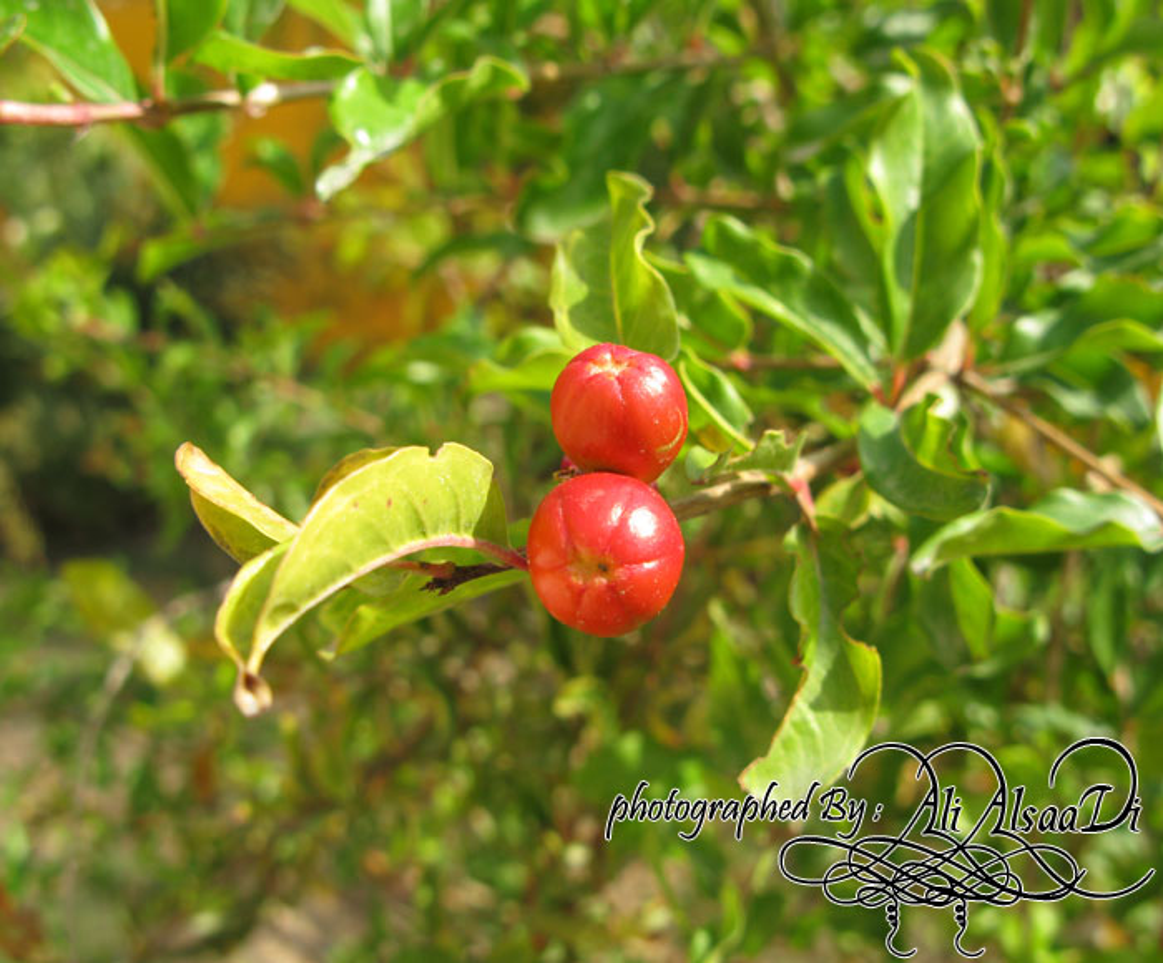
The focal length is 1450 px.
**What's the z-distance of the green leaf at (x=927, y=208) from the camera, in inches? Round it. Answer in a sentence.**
The range from the camera to the green leaf at (x=927, y=208) is 8 in.

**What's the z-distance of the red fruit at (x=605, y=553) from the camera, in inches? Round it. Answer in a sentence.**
The range from the camera to the red fruit at (x=605, y=553) is 6 in.

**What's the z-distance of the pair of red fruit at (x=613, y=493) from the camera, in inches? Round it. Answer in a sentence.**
The range from the camera to the pair of red fruit at (x=613, y=493) is 6 in.

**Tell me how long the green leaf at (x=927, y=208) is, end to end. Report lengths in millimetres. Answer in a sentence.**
The longest visible dimension of the green leaf at (x=927, y=208) is 42 mm.

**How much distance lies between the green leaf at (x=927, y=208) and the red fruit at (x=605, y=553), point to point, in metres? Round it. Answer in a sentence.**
A string stretched from the green leaf at (x=927, y=208) to the red fruit at (x=605, y=553) would measure 0.09 m.

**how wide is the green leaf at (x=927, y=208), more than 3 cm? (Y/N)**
N.

